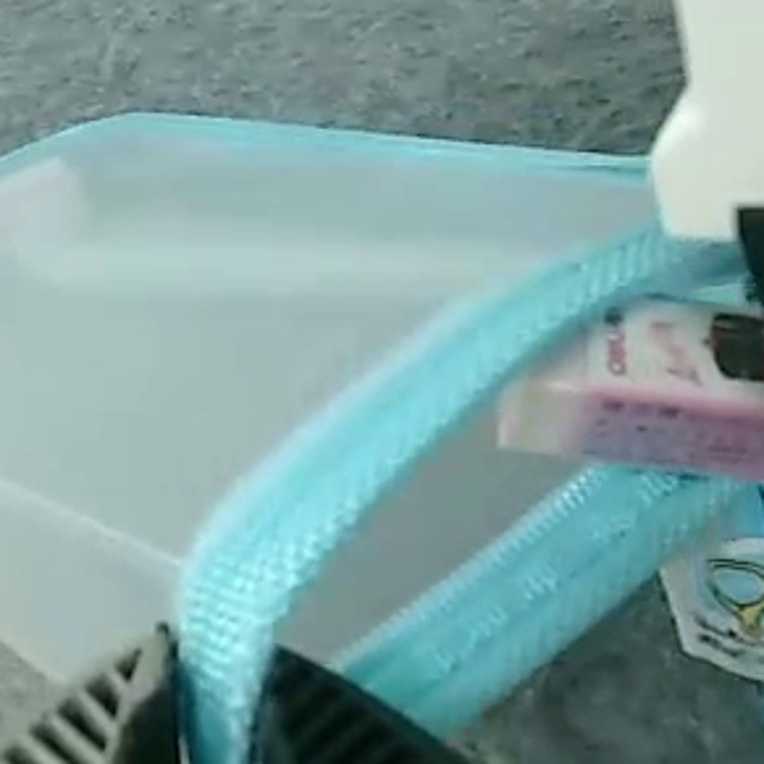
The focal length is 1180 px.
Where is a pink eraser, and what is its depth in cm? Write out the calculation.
Pixel: (678, 387)
Opposite edges: (668, 467), (690, 303)
Size in the image = √((690 - 668)² + (467 - 303)²) = 165 px
Actual size ≈ 1.7 cm
Distance = focal length × actual size / size in the image = 1180 × 1.7 / 165 = 12.2 cm
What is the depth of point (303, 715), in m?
0.11
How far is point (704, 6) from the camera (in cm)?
8.1
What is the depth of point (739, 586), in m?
0.18
